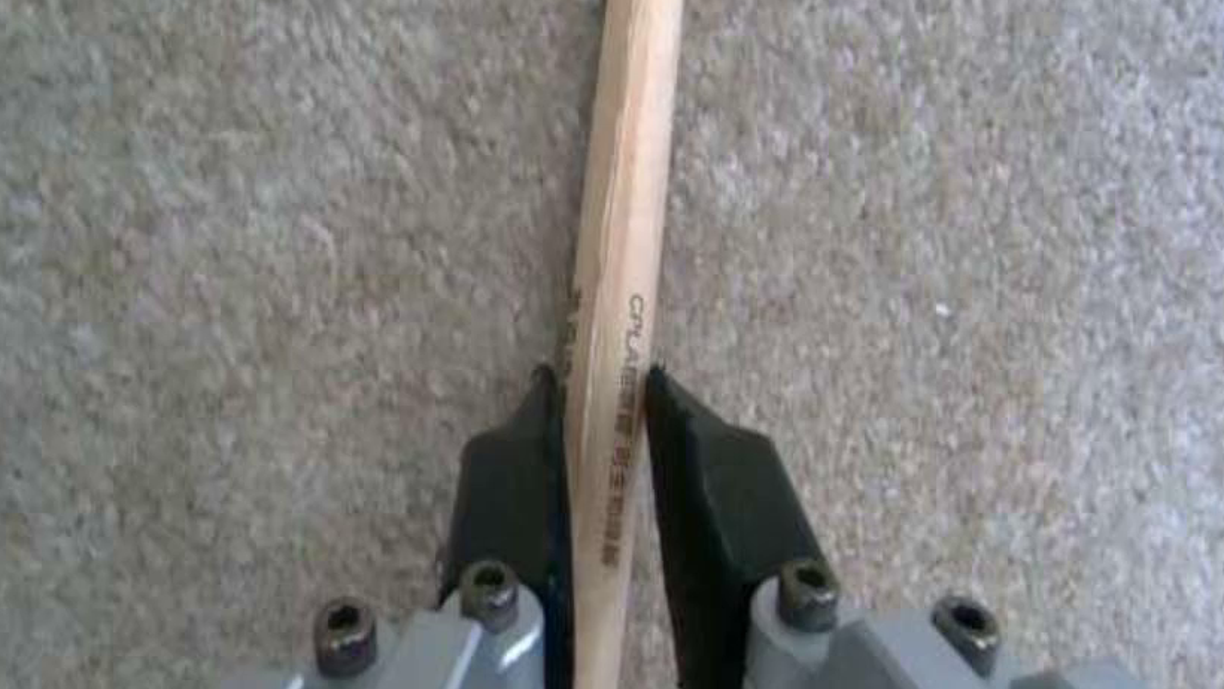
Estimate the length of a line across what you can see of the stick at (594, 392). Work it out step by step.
Actual size ~ 1.3 cm
Endpoints: (565, 390), (642, 397)
Size in pixels = sqrt((642 - 565)**2 + (397 - 390)**2) = 77 px
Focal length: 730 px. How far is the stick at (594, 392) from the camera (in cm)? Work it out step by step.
Distance = focal length * actual size / size in pixels = 730 * 1.3 / 77 = 12.3 cm
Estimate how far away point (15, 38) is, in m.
0.111
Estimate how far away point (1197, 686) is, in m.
0.178
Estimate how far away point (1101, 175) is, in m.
0.176
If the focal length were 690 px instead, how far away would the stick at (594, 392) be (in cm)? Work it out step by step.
Distance = focal length * actual size / size in pixels = 690 * 1.3 / 77 = 11.6 cm
